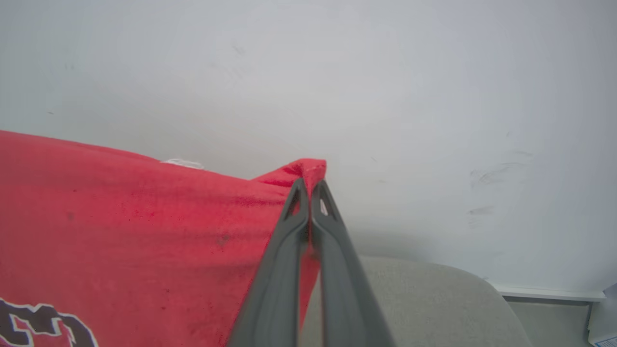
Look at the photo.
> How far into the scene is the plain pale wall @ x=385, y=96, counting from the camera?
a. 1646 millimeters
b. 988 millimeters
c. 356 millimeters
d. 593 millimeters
c
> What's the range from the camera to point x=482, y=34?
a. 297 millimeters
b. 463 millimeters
a
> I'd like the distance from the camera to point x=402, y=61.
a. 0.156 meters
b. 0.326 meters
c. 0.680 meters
b
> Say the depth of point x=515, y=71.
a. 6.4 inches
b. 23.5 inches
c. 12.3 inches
c
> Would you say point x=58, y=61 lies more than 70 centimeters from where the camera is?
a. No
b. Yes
a
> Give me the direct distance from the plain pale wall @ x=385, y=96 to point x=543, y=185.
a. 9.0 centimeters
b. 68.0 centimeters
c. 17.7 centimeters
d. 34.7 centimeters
d
